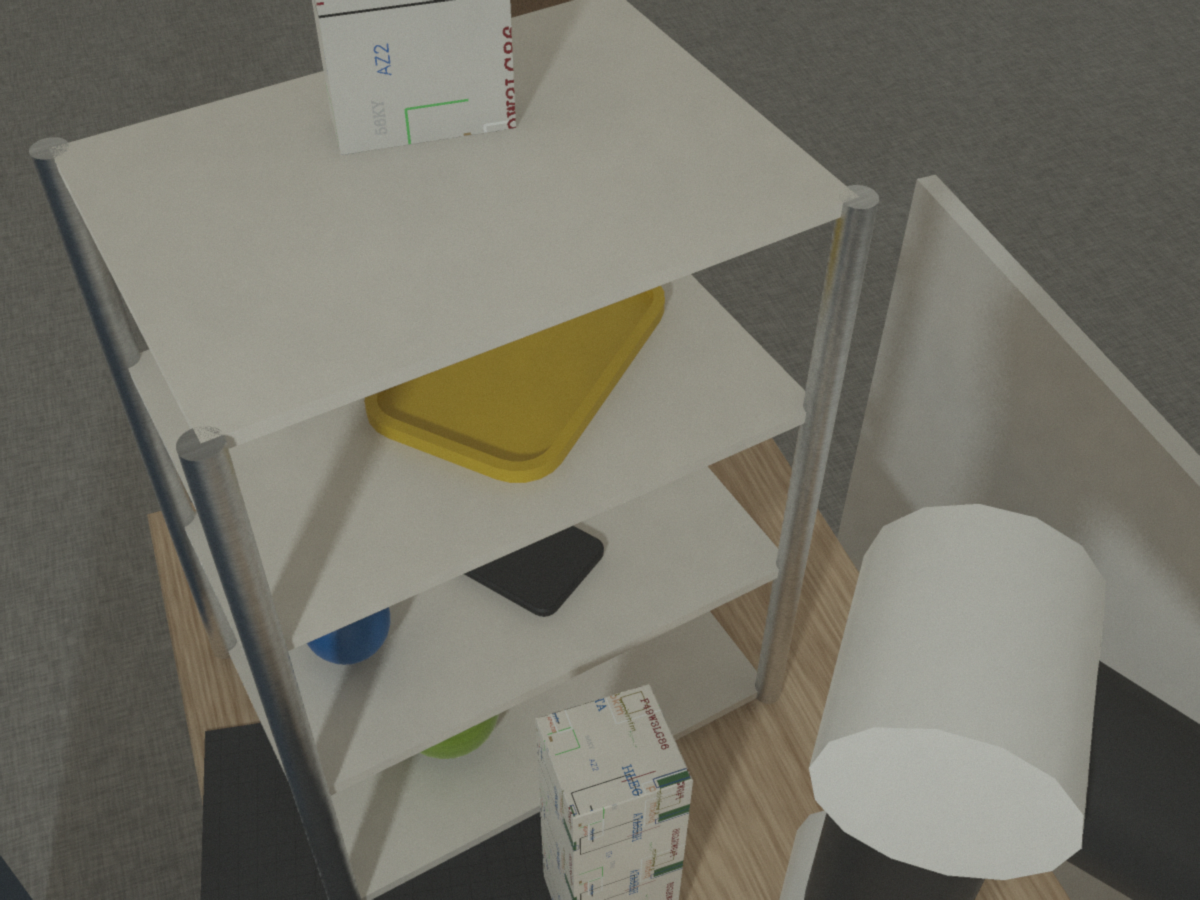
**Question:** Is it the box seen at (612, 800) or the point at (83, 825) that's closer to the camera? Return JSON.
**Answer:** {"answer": "box seen at (612, 800)"}

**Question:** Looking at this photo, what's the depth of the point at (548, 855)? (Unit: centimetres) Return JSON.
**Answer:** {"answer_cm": 86.9}

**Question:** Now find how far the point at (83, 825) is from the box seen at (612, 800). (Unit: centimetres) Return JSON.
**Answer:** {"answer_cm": 121.0}

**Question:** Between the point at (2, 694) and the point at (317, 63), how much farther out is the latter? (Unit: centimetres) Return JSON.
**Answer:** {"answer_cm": 112.9}

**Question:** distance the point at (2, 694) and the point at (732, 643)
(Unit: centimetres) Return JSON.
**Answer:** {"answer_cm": 123.4}

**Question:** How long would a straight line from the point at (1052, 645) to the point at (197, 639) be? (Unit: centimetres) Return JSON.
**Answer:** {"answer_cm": 74.8}

